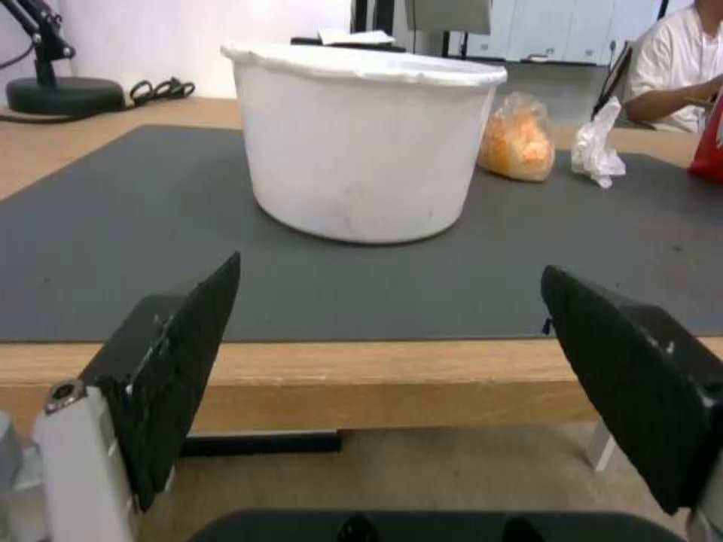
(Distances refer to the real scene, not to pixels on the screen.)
<question>What's the as-the-crow-flies distance from pixel (589, 23) to pixel (236, 446)? Reply in plain English.</question>
<answer>Close to 3093 millimeters.</answer>
<question>Between pixel (577, 86) and pixel (236, 446), what's closest to the camera? Reply in plain English.</question>
<answer>Pretty sure it's pixel (236, 446).</answer>
<question>Find the distance between pixel (96, 449) and the camera. Reply in plain English.</question>
<answer>Close to 63 millimeters.</answer>
